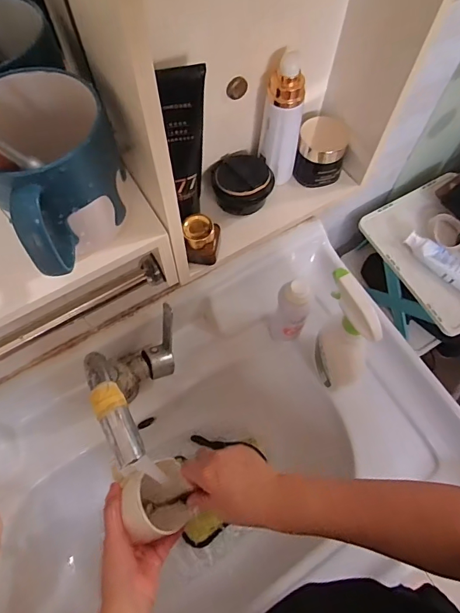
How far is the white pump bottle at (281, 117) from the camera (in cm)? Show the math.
Endpoints: (294, 50), (275, 184)
Actual size ≈ 13.1 cm
Size in the image = √((294 - 275)² + (184 - 50)²) = 135 px
Focal length ≈ 410 px
Distance from the camera = focal length · actual size / size in the image = 410 · 13.1 / 135 = 39.8 cm
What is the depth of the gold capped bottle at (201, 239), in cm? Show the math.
Endpoints: (200, 213), (200, 265)
Actual size ≈ 4.9 cm
Size in the image = 265 - 213 = 52 px
Distance from the camera = focal length · actual size / size in the image = 410 · 4.9 / 52 = 38.6 cm
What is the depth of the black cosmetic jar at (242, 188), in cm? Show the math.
Endpoints: (210, 183), (274, 183)
Actual size ≈ 6.6 cm
Size in the image = 274 - 210 = 64 px
Distance from the camera = focal length · actual size / size in the image = 410 · 6.6 / 64 = 42.3 cm
